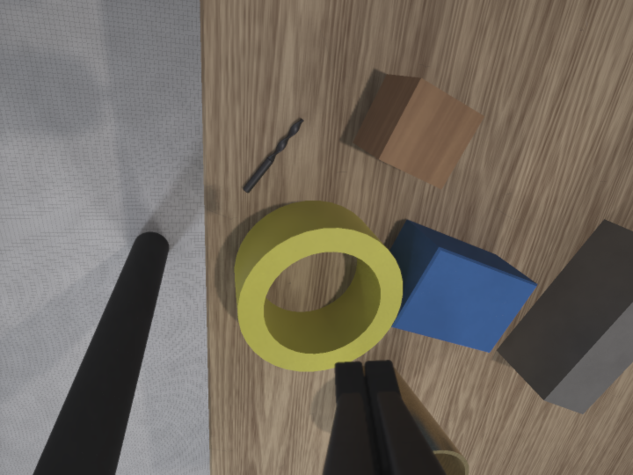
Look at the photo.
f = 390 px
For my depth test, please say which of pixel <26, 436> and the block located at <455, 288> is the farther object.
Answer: pixel <26, 436>
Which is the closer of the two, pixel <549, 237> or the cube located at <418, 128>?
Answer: the cube located at <418, 128>
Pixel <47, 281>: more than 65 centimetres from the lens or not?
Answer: yes
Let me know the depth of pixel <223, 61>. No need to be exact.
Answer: 22 centimetres
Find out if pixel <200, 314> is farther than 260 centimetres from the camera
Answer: no
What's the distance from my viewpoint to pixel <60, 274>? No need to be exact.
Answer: 102 centimetres
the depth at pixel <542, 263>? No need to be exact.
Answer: 34 centimetres
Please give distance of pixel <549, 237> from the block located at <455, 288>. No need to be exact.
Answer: 13 centimetres
